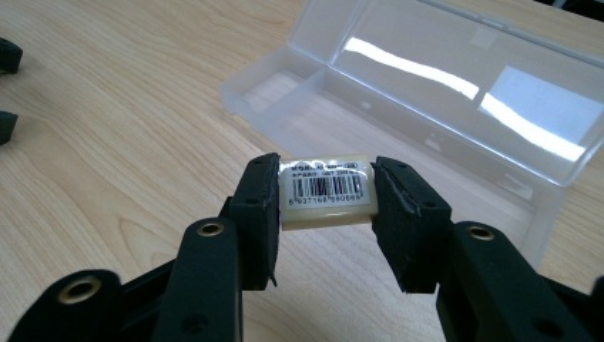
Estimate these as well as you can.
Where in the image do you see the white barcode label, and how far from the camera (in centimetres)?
(328, 187), 9.8 centimetres
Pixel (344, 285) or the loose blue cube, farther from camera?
Not visible.
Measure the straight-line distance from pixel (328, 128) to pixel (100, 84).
About 18.2 centimetres.
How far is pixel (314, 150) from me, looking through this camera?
About 20.9 centimetres.
